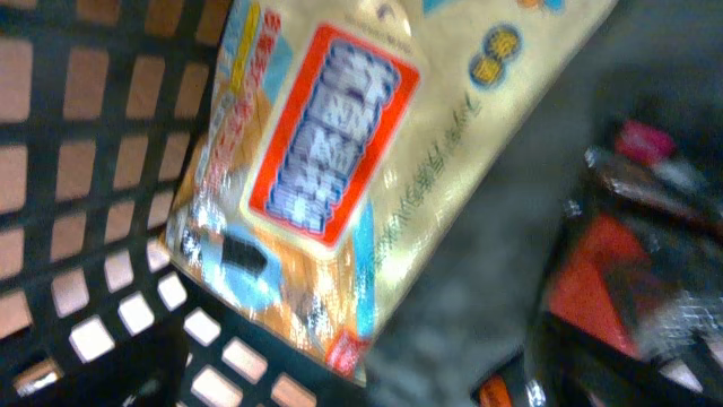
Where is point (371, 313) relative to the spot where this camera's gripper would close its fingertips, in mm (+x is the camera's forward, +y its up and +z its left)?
(65, -14, -5)

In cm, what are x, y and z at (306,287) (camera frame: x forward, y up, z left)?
(17.0, -3.8, 2.6)

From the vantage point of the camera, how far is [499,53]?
0.393ft

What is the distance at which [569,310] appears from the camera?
0.146 metres

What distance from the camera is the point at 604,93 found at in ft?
0.440

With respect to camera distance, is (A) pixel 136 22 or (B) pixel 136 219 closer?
(A) pixel 136 22

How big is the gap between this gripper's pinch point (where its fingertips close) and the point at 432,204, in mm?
61

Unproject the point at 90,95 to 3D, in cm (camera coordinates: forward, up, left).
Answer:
(12.7, 3.8, 9.6)

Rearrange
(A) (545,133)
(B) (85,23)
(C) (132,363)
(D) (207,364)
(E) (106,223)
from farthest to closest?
(D) (207,364)
(E) (106,223)
(A) (545,133)
(B) (85,23)
(C) (132,363)

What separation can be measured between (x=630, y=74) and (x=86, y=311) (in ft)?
0.832

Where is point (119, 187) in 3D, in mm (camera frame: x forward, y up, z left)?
(160, 8, 107)

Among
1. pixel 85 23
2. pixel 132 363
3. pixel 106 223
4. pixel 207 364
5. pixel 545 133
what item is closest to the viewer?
pixel 132 363

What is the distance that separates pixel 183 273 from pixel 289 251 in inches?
3.54

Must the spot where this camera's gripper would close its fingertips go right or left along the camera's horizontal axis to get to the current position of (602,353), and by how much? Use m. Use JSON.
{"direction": "right", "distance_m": 0.047}

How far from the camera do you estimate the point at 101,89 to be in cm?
12.9

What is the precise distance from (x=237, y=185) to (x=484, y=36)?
11.4 cm

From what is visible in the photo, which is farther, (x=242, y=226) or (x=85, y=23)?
(x=242, y=226)

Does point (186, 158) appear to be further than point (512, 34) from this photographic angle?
Yes

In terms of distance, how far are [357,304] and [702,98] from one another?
0.486ft

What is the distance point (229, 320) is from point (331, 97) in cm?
14.8

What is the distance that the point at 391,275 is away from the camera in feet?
0.495

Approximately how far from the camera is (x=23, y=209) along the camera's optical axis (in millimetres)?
131

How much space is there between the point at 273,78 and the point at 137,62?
0.162 feet

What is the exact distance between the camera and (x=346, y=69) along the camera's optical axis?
0.136m

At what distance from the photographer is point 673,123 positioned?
130 mm

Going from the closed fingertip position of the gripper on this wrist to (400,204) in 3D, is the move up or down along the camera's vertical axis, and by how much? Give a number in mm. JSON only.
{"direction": "up", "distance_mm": 34}

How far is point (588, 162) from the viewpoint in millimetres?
143
